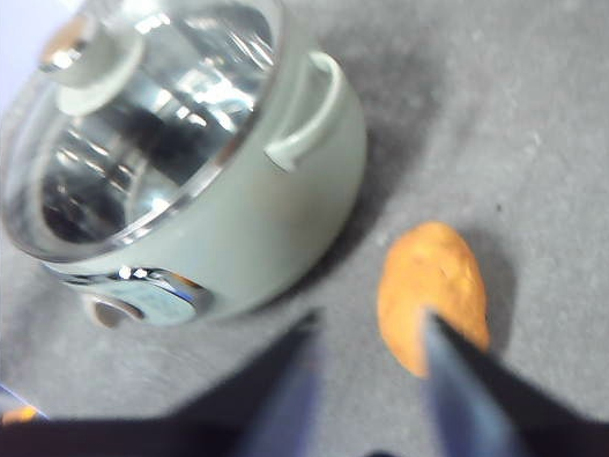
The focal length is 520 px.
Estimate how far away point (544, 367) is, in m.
0.297
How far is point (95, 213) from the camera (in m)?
0.419
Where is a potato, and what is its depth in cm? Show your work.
Location: (433, 288)
Endpoints: (378, 319), (480, 274)
Size in pixels = sqrt((480 - 378)^2 + (319 - 274)^2) = 111 px
Physical size ≈ 6.5 cm
Distance = focal length * physical size / size in pixels = 520 * 6.5 / 111 = 30.5 cm
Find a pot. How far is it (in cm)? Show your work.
Location: (273, 222)
Endpoints: (63, 26), (291, 285)
Size in pixels = sqrt((291 - 63)^2 + (285 - 26)^2) = 345 px
Physical size ≈ 21.5 cm
Distance = focal length * physical size / size in pixels = 520 * 21.5 / 345 = 32.4 cm
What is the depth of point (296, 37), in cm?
33.1
